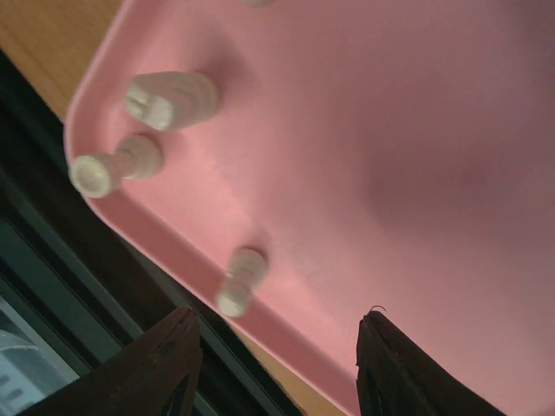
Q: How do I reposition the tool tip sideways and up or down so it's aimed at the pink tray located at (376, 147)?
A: Right: 3.1 centimeters / up: 4.1 centimeters
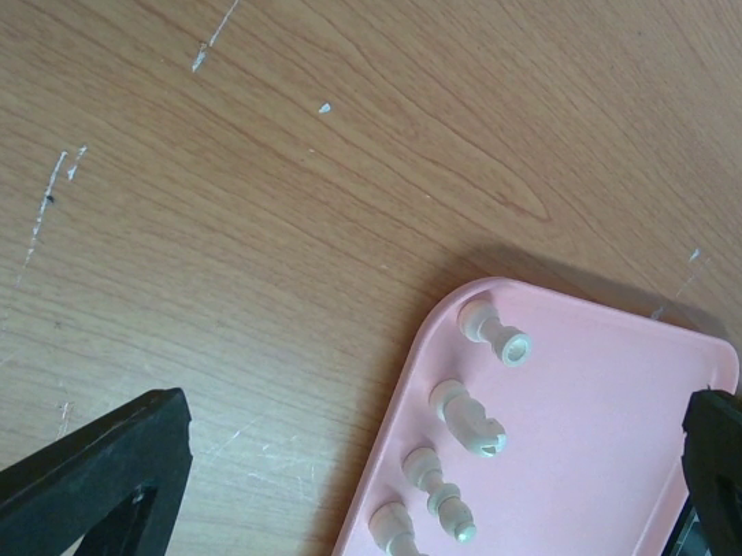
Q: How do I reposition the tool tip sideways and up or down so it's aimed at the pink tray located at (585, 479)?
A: Right: 8.1 centimeters / down: 17.4 centimeters
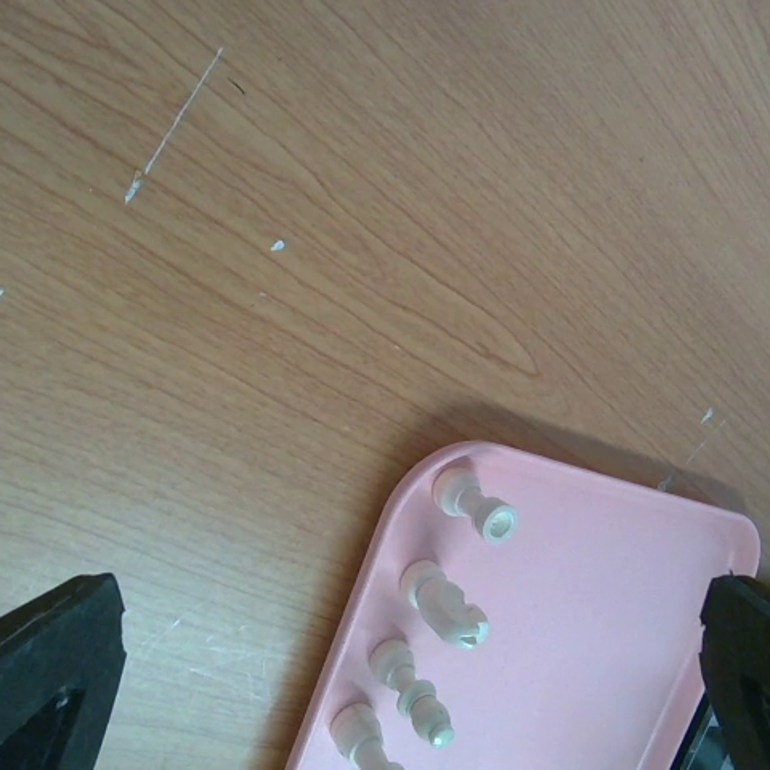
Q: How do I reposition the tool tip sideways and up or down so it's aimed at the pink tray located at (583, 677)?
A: Right: 8.1 centimeters / down: 17.5 centimeters
